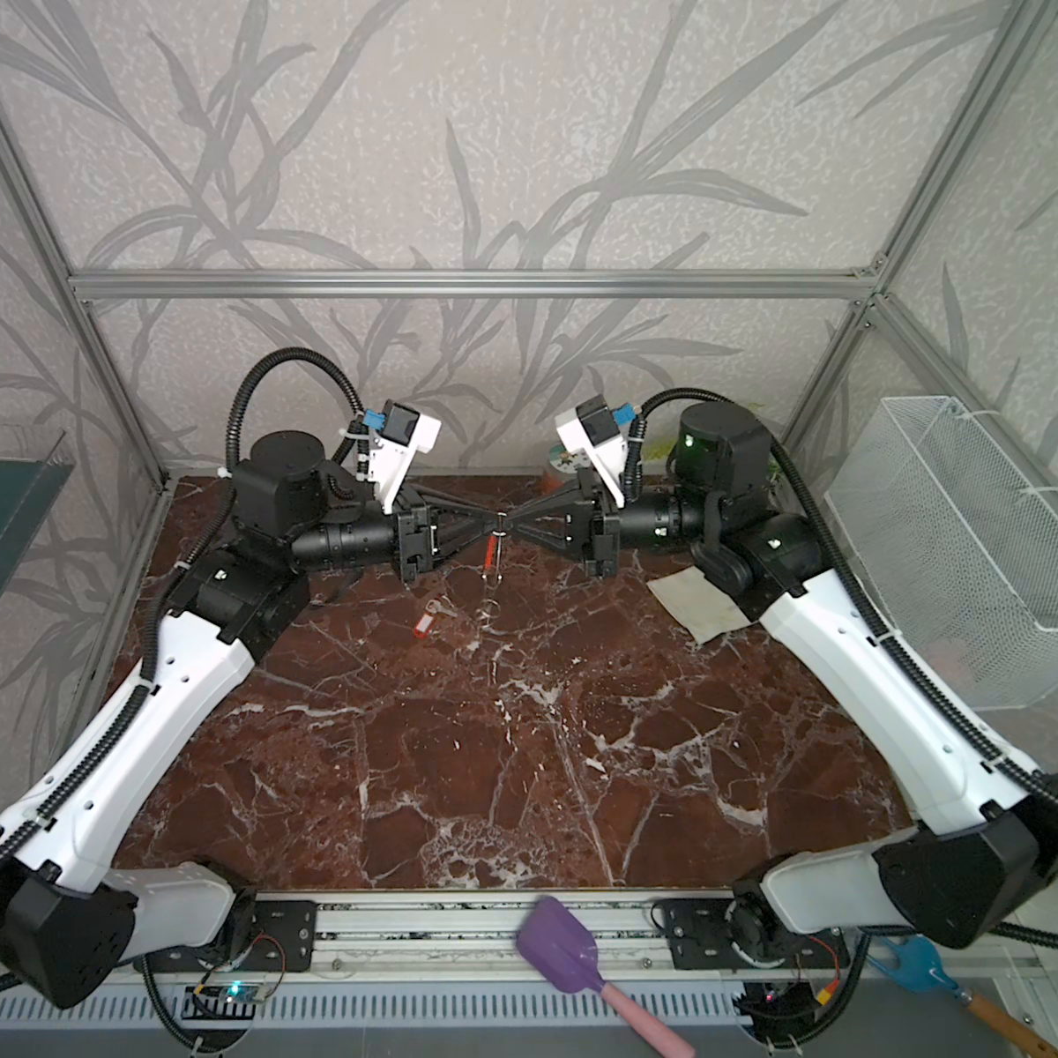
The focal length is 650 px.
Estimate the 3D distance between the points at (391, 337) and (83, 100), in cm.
49.5
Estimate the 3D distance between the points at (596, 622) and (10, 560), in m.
0.800
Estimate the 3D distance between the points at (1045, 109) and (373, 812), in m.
1.145
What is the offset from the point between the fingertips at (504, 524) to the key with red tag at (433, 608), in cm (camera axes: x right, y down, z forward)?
-7.1, 13.3, 43.8
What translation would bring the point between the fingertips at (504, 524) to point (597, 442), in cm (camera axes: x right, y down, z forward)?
7.2, -6.9, -6.1
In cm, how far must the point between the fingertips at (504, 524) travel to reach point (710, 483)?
18.2
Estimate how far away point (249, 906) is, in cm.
66.4
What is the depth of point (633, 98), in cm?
80.8
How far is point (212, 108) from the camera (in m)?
0.814
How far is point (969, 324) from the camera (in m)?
0.840
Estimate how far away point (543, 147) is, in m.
0.854
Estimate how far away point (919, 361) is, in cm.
89.5
